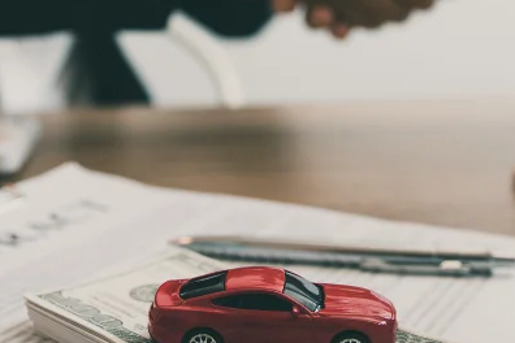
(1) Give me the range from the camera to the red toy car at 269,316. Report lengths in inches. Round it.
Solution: 14 in
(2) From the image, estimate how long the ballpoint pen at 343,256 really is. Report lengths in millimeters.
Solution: 131 mm
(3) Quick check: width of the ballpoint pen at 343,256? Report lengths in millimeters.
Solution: 8 mm
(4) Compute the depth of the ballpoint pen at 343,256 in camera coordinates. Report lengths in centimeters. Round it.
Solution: 45 cm
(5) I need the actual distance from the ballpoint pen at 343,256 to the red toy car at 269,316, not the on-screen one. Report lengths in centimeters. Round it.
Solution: 9 cm
